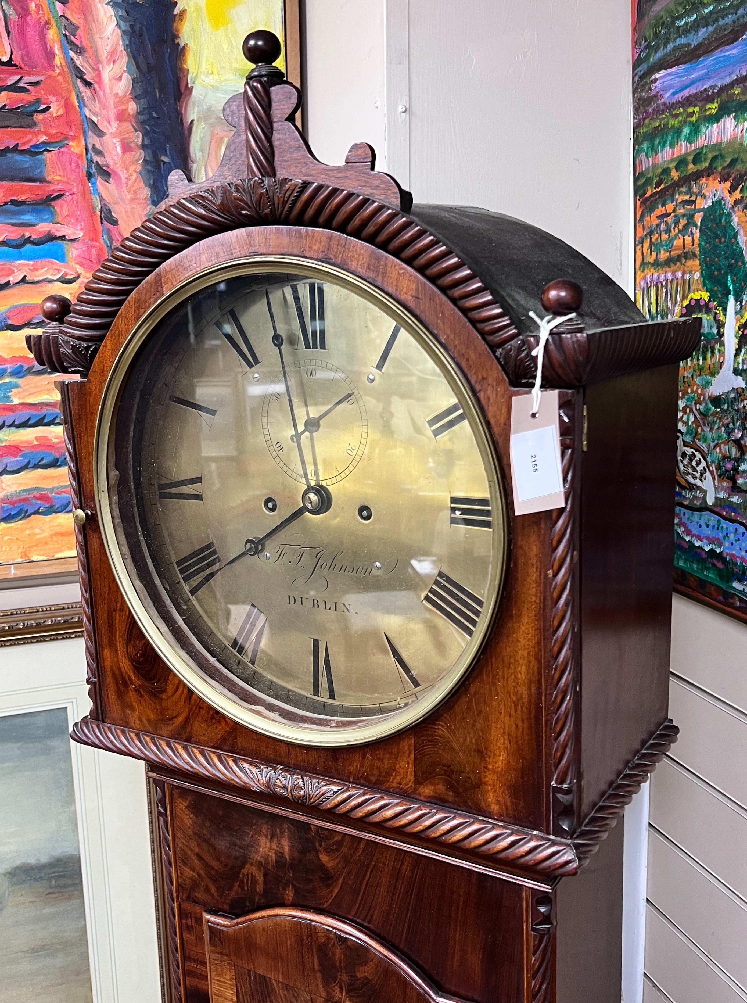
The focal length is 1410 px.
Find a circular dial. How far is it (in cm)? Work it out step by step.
Pixel: (304, 505)
Edge pixels: (236, 269), (380, 734)
Span in pixels = √((380 - 236)² + (734 - 269)²) = 487 px
Physical span ≈ 35.4 cm
Depth = focal length · physical span / span in pixels = 1410 · 35.4 / 487 = 102.5 cm
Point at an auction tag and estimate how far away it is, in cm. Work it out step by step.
Pixel: (537, 454)
Edge pixels: (530, 393), (537, 511)
Span in pixels = √((537 - 530)² + (511 - 393)²) = 118 px
Physical span ≈ 7.6 cm
Depth = focal length · physical span / span in pixels = 1410 · 7.6 / 118 = 90.8 cm
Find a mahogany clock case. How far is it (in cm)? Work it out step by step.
Pixel: (519, 643)
Edge pixels: (63, 392), (665, 683)
Span in pixels = √((665 - 63)² + (683 - 392)²) = 669 px
Physical span ≈ 46.6 cm
Depth = focal length · physical span / span in pixels = 1410 · 46.6 / 669 = 98.2 cm
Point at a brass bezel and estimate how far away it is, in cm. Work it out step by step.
Pixel: (137, 592)
Edge pixels: (218, 267), (354, 744)
Span in pixels = √((354 - 218)² + (744 - 267)²) = 496 px
Physical span ≈ 36.1 cm
Depth = focal length · physical span / span in pixels = 1410 · 36.1 / 496 = 102.6 cm
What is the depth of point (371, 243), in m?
0.931
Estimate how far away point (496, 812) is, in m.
0.961
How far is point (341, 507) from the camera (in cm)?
100.7
